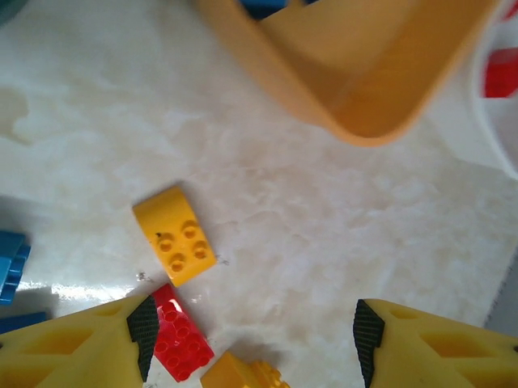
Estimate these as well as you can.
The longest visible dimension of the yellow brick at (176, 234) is 60 mm.
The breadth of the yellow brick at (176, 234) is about 31 mm.
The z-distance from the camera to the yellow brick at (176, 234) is 195 mm.
